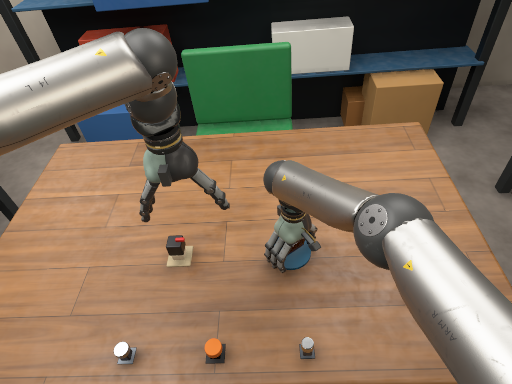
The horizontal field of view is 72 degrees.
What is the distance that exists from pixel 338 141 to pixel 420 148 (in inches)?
10.84

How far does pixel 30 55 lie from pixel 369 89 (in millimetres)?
2120

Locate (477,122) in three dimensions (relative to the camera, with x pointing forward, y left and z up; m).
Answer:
(2.455, -1.538, 0.482)

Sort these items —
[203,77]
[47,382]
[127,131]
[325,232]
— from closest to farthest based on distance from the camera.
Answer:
1. [47,382]
2. [325,232]
3. [203,77]
4. [127,131]

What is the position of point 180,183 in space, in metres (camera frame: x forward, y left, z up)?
(1.181, 0.252, 0.028)

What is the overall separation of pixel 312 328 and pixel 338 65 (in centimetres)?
174.7

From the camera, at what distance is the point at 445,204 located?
1.027 metres

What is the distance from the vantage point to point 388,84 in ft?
6.758

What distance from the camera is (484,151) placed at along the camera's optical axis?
223.9 cm

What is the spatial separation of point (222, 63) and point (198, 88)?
17.7cm

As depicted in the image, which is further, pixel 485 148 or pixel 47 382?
pixel 485 148

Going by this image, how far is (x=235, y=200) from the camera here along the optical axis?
110.5cm

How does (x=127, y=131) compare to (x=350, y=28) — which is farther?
(x=127, y=131)

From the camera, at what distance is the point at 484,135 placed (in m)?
2.350

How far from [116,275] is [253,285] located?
37.0cm

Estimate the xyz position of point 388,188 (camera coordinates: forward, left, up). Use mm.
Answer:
(1090, -408, 11)

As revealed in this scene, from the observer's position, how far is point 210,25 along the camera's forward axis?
7.128 ft

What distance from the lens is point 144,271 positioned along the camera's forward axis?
94.6cm

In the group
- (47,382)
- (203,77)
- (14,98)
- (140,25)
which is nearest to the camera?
(14,98)

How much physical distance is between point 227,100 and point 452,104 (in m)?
1.839

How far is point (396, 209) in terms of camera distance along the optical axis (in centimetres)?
42.1

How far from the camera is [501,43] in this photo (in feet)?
8.331

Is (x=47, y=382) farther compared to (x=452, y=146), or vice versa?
(x=452, y=146)
